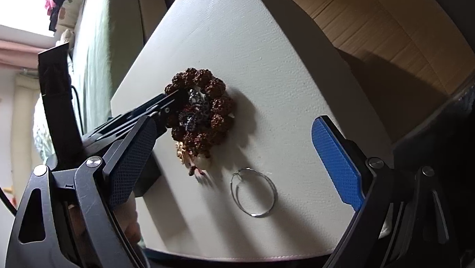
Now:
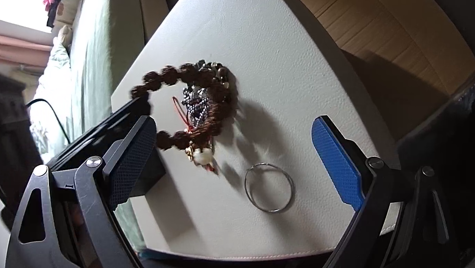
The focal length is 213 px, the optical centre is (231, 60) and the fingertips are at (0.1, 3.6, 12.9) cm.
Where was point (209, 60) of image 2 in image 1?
[199, 67]
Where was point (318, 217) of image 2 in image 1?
[307, 221]
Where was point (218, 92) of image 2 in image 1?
[207, 98]
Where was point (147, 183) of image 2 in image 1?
[144, 185]
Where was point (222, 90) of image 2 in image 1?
[211, 96]
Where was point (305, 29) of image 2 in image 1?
[286, 36]
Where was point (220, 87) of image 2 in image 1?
[209, 94]
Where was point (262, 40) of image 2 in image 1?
[246, 47]
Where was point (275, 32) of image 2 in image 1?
[258, 39]
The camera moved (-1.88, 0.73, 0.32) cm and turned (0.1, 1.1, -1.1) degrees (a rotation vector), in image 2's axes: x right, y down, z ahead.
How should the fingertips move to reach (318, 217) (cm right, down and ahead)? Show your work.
Match in image 1: (307, 221)
Lens distortion: too large to triangulate
Depth by eye: about 12.9 cm
Right of the camera: about 7.1 cm
Down from the camera: about 12.9 cm
From the fingertips = (right, down, depth) - fingertips = (7.1, 12.9, 12.9) - (0.1, 3.6, 12.9) = (7.0, 9.3, 0.0) cm
If I closed now, would that point be between the fingertips? no
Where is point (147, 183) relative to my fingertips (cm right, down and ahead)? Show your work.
Match in image 1: (144, 185)
Lens distortion: too large to triangulate
Depth by eye: about 27.2 cm
Right of the camera: about -13.1 cm
Down from the camera: about 19.0 cm
From the fingertips = (right, down, depth) - fingertips = (-13.1, 19.0, 27.2) - (0.1, 3.6, 12.9) = (-13.2, 15.4, 14.3) cm
If I closed now, would that point be between the fingertips? no
